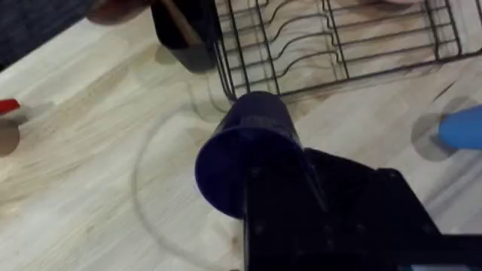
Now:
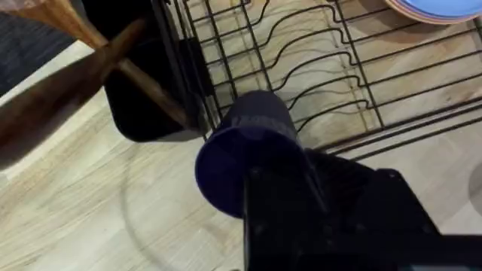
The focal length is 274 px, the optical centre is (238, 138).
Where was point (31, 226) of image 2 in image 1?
[72, 143]
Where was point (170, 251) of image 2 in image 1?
[181, 167]
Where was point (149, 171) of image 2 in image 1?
[167, 106]
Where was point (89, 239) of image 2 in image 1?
[117, 155]
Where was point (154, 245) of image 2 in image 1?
[168, 162]
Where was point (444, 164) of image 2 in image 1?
[395, 114]
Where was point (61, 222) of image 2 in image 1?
[96, 141]
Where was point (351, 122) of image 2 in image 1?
[326, 77]
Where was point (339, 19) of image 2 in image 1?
out of view
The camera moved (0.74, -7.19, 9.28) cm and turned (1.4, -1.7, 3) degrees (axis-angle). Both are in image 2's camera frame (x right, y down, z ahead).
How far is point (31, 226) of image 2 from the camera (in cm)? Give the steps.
Match in image 1: (72, 143)
Lens distortion: small
Without the rotation = (72, 143) rotated by (-1.4, 1.7, -3) degrees = (83, 158)
Shift in y = 158 - 226 = -68 px
Pixels from centre = 158 - 138 = 20 px
Depth = (focal length × move down - pixels from centre × move ahead) / shift = (274 × (-7.19) - 20 × 9.28) / (-68) = (-1970.06 - 185.6) / (-68) = -2155.66 / (-68) = 31.7 cm
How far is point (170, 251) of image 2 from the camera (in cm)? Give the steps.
Match in image 1: (181, 167)
Lens distortion: small
Without the rotation = (181, 167) rotated by (-1.4, 1.7, -3) degrees = (191, 176)
Shift in y = 176 - 251 = -75 px
Pixels from centre = 176 - 138 = 38 px
Depth = (focal length × move down - pixels from centre × move ahead) / shift = (274 × (-7.19) - 38 × 9.28) / (-75) = (-1970.06 - 352.64) / (-75) = -2322.7 / (-75) = 31.0 cm
